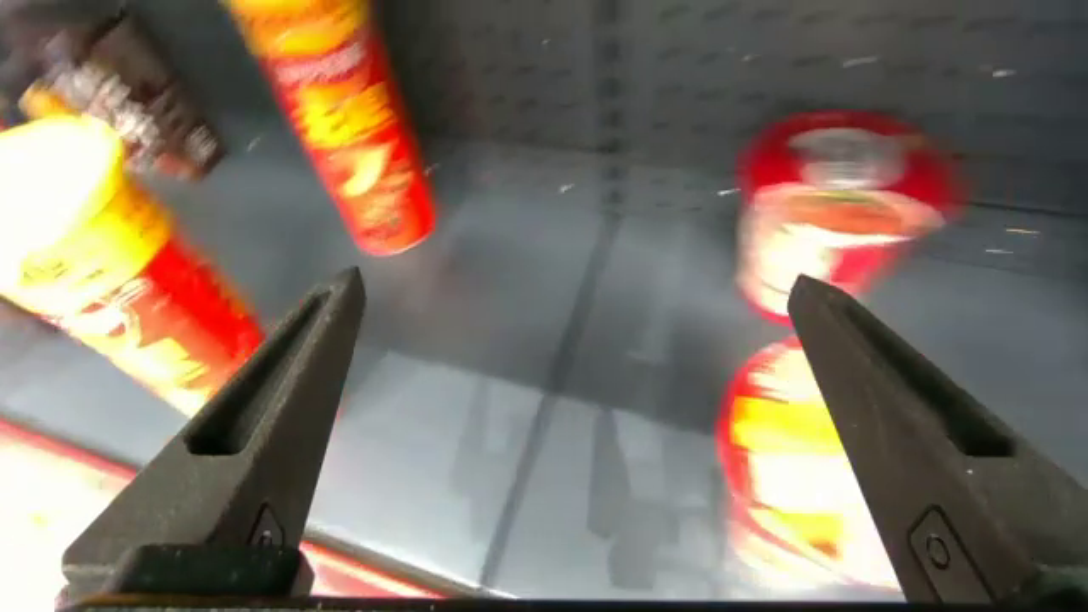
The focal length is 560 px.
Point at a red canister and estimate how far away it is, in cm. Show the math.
Pixel: (847, 184)
Opposite edges: (766, 131), (880, 271)
Span in the image = sqrt((880 - 766)**2 + (271 - 131)**2) = 181 px
Real span ~ 11.3 cm
Distance from the camera = focal length * real span / span in the image = 560 * 11.3 / 181 = 35.0 cm
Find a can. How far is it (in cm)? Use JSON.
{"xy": [311, 36], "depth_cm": 31.2}
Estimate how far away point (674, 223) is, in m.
0.445
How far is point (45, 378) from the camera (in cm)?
44.6
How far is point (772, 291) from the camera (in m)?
0.370
